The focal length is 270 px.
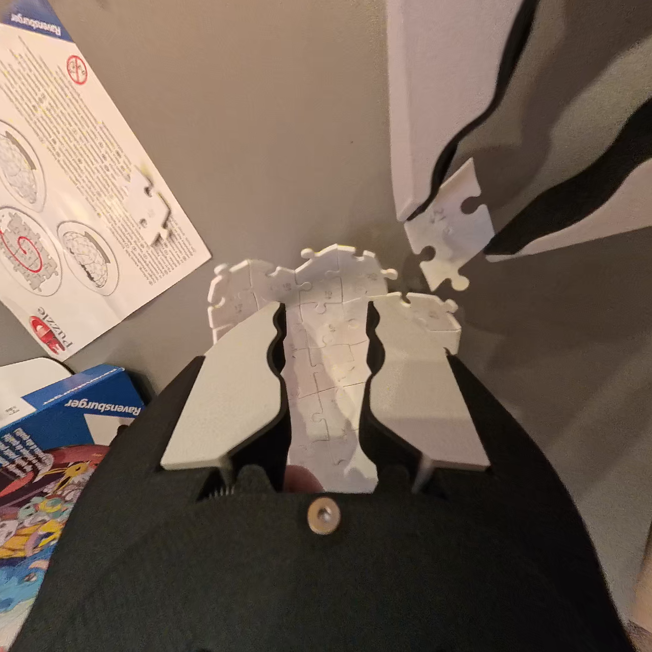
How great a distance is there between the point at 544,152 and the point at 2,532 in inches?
13.13

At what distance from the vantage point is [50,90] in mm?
149

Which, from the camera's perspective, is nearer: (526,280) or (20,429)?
(526,280)

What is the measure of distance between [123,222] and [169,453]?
0.558 feet

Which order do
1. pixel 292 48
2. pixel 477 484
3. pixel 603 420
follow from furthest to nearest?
1. pixel 603 420
2. pixel 292 48
3. pixel 477 484

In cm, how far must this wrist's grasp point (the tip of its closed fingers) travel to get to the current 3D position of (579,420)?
14.9

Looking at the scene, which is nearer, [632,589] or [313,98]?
[313,98]

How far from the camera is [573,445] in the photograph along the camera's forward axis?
0.15 meters

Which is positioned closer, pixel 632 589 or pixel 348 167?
pixel 348 167

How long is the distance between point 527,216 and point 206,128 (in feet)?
0.49

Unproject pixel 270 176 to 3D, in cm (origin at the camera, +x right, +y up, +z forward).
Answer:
(-2.8, 7.6, 13.9)

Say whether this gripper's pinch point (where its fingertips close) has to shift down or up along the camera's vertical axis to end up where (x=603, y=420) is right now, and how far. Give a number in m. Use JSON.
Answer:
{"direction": "down", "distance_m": 0.060}

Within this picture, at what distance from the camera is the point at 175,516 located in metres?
0.05

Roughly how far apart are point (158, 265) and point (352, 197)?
13.2 centimetres

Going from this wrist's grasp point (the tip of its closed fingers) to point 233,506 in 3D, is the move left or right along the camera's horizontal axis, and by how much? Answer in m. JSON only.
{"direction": "left", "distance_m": 0.017}

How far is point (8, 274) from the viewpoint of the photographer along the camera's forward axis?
0.716ft

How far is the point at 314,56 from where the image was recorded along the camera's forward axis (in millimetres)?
116

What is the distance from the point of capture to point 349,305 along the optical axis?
14.1cm

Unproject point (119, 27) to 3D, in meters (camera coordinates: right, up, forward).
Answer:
(-0.098, 0.142, 0.130)

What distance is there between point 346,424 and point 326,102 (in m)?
0.17

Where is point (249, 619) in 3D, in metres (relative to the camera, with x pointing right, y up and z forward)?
(-0.011, -0.041, 0.038)

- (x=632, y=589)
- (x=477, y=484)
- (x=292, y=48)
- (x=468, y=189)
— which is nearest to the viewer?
(x=477, y=484)

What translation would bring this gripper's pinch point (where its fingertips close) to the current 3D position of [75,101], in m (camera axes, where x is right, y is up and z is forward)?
(-0.136, 0.112, 0.006)

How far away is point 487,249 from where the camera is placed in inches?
3.62

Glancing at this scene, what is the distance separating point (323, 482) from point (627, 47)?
0.23 metres

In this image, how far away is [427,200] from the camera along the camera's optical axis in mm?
71

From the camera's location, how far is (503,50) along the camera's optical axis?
0.133ft
